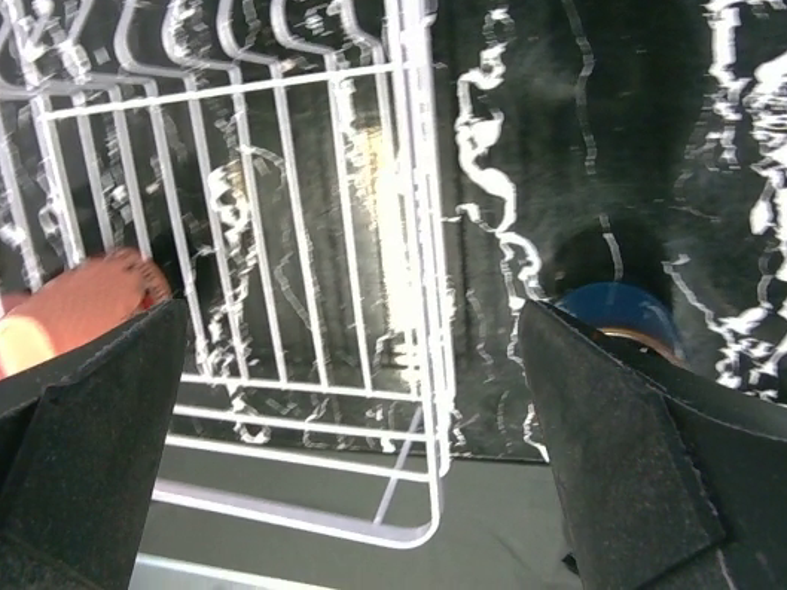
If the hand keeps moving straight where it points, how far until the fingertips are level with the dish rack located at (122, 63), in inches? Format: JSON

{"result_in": 10.3}

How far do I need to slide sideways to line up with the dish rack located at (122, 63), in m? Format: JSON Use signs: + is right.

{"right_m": -0.156}

